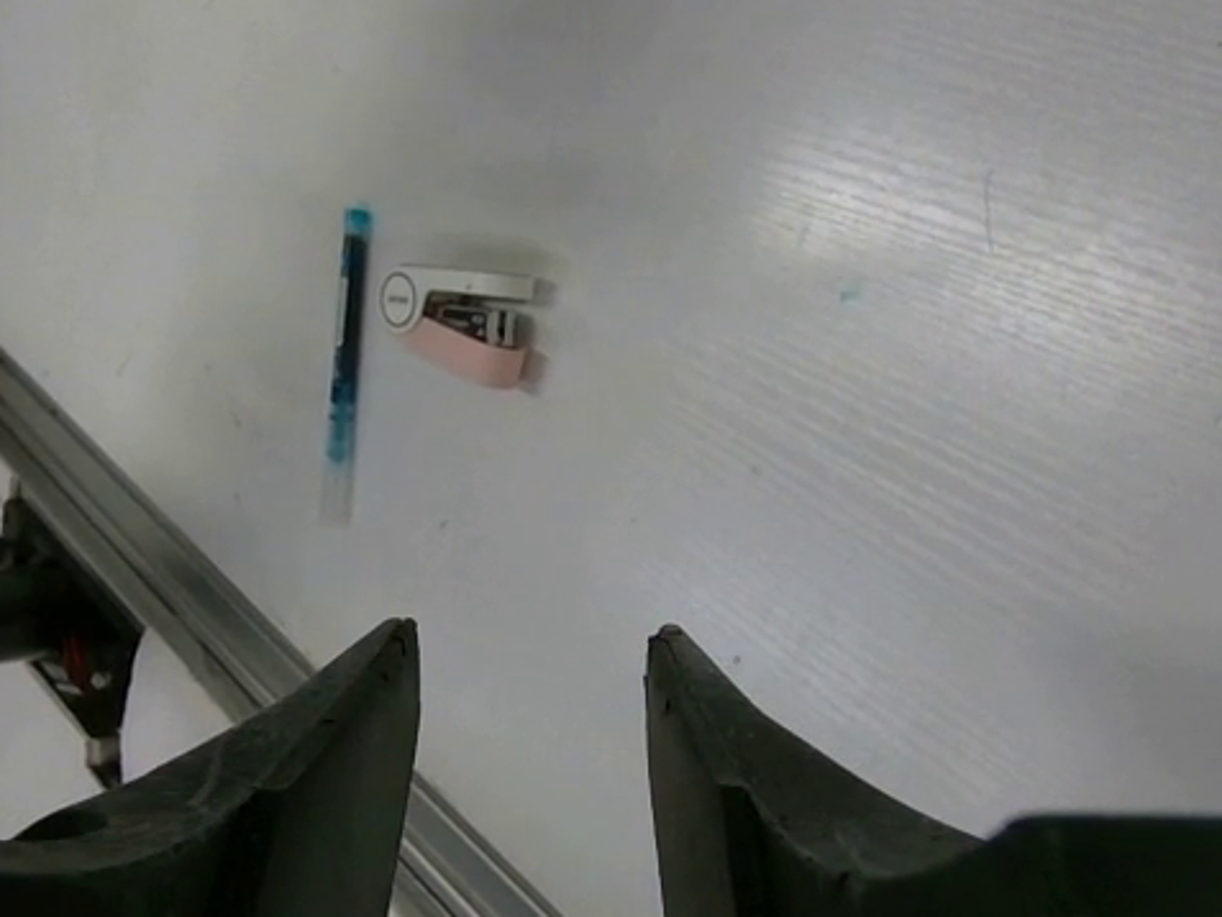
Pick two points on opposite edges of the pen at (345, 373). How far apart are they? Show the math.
Physical size: about 14.2 cm
Edge pixels: (335, 523), (357, 209)
Size in pixels = sqrt((357 - 335)^2 + (523 - 209)^2) = 315 px
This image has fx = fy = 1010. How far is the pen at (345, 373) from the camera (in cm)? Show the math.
Depth = focal length * physical size / size in pixels = 1010 * 14.2 / 315 = 45.5 cm
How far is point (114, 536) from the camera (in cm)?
63.4
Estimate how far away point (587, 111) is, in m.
0.353
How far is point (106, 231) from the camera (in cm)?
60.2
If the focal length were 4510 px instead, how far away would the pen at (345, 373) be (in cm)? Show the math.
Depth = focal length * physical size / size in pixels = 4510 * 14.2 / 315 = 203.3 cm
